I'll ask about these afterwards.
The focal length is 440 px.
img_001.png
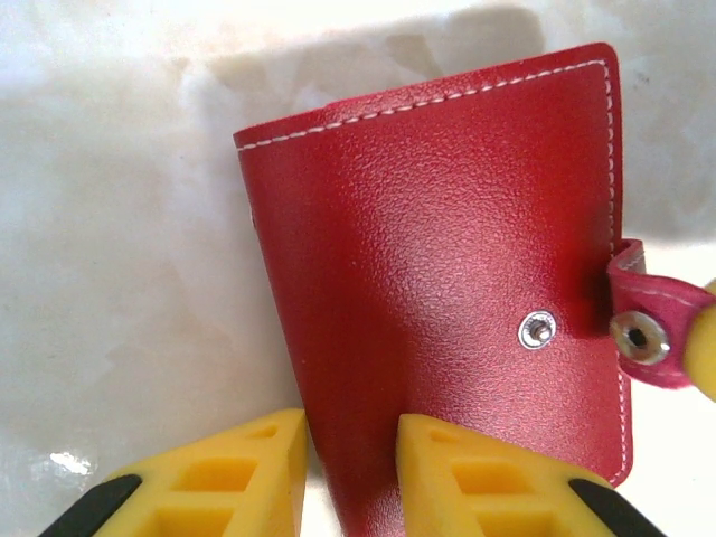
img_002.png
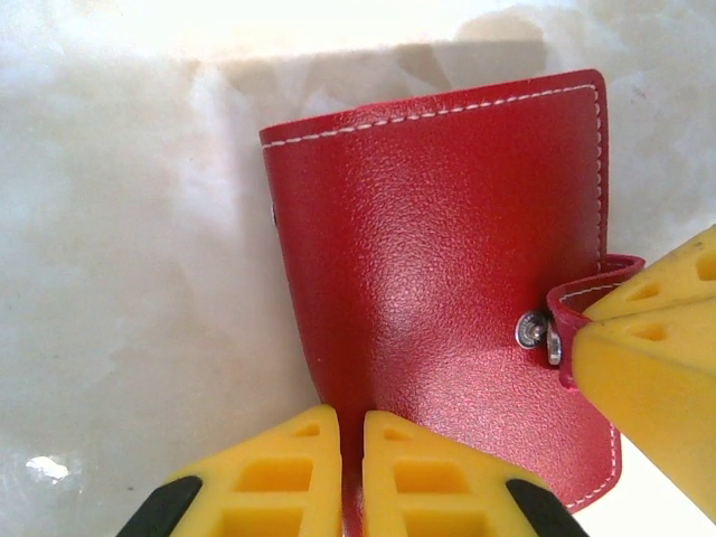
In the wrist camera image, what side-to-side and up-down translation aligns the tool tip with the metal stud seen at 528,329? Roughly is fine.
right: 4 cm, then up: 2 cm
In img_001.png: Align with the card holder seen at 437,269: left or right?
right
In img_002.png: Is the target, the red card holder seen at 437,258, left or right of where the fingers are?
right
